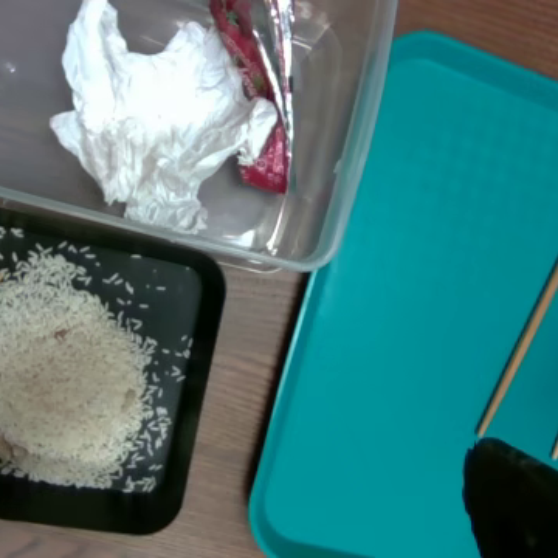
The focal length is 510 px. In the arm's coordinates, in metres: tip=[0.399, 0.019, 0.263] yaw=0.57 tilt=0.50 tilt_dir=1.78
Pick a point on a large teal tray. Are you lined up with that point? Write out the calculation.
Large teal tray: at (496, 144)
Where the gripper would land: (155, 330)
Gap right in the picture: about 0.270 m
Gap up in the picture: about 0.147 m
Picture right, in the arm's axes = (cos(yaw), sin(yaw)) = (cos(0.57), sin(0.57)) = (0.842, 0.540)
Picture up, in the arm's axes = (-sin(yaw), cos(yaw)) = (-0.540, 0.842)
Move = gap right * picture right + gap up * picture up = 0.270 * (0.842, 0.540) + 0.147 * (-0.540, 0.842) = (0.148, 0.270) m
Target = tip + move = (0.399, 0.019) + (0.148, 0.270) = (0.547, 0.289) m
Length of the move = sqrt(0.148^2 + 0.270^2) = 0.308 m
Lined up (within 0.02 m)? 0.308 >= 0.02, so no
